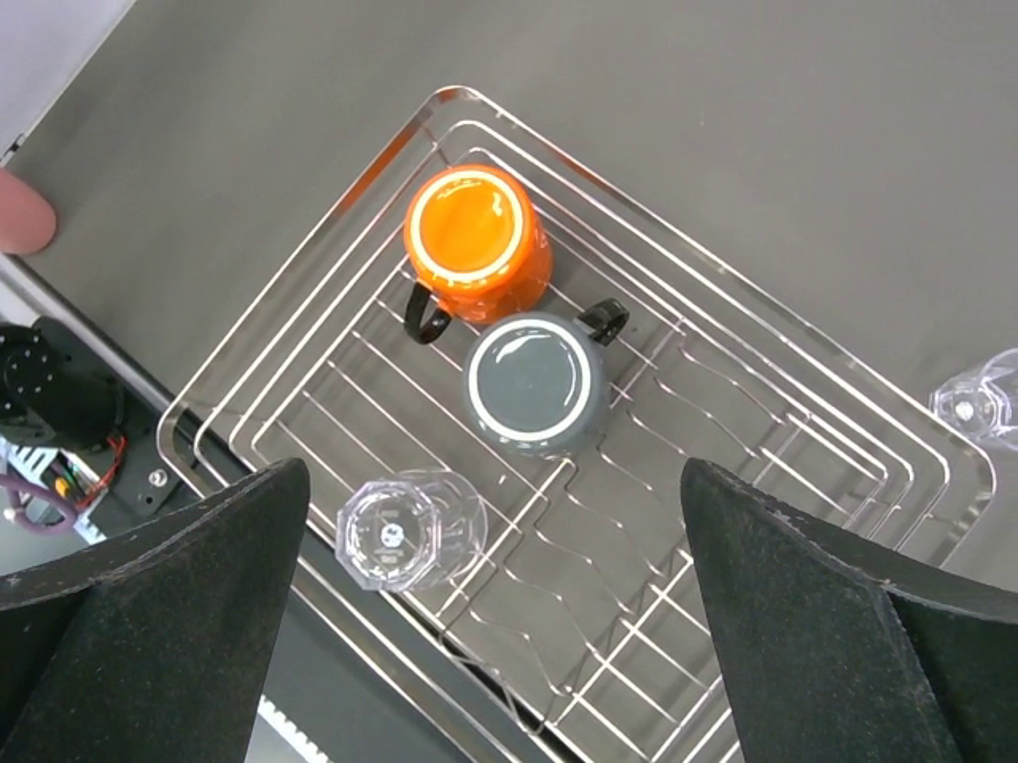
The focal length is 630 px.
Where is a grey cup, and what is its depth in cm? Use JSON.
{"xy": [535, 382], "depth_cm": 36.1}
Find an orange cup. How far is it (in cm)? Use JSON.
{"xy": [479, 250], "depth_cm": 38.0}
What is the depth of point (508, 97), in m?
0.509
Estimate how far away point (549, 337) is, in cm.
36.3
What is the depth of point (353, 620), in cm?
46.8
